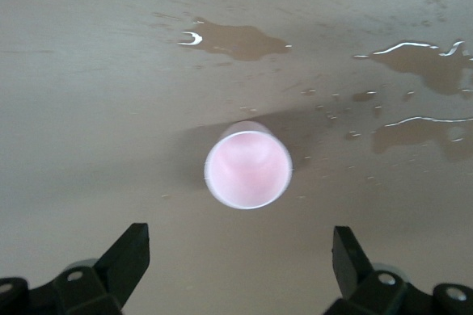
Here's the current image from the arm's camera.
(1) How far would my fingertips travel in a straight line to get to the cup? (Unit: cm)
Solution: 20.5 cm
